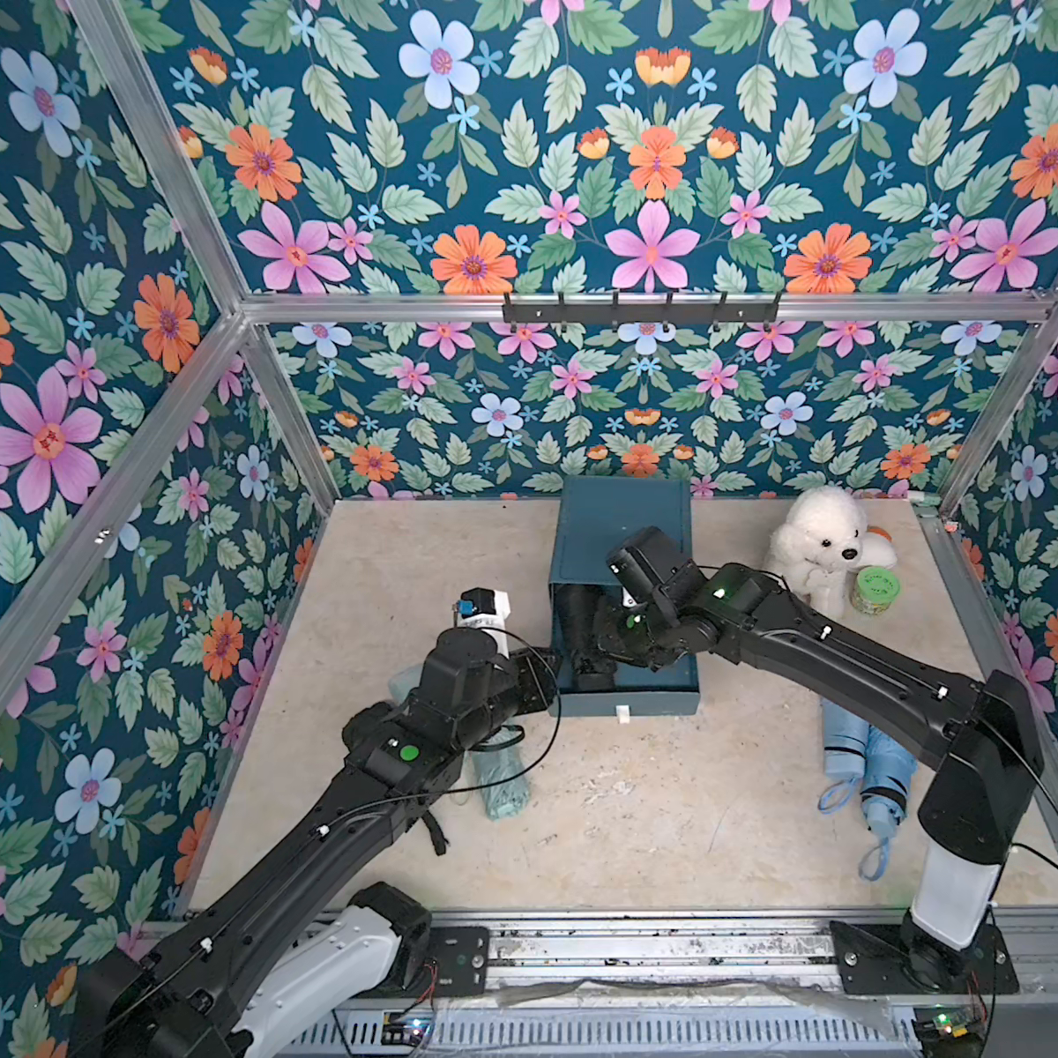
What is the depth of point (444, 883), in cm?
81.6
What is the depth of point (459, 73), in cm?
73.7
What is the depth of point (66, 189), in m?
0.674
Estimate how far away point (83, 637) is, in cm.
70.5
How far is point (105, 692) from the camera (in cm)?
73.8
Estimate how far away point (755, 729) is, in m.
0.937
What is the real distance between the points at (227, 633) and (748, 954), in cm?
84.0
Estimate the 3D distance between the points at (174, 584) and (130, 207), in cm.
45.6
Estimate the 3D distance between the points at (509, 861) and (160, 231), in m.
0.912
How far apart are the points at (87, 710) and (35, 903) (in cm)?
18.9
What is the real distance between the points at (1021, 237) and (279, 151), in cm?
98.0
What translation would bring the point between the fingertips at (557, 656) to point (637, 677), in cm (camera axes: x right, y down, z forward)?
9.9, 3.3, 4.0
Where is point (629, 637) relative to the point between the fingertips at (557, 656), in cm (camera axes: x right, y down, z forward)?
8.4, -3.3, -8.7
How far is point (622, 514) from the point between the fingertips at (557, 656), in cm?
22.7
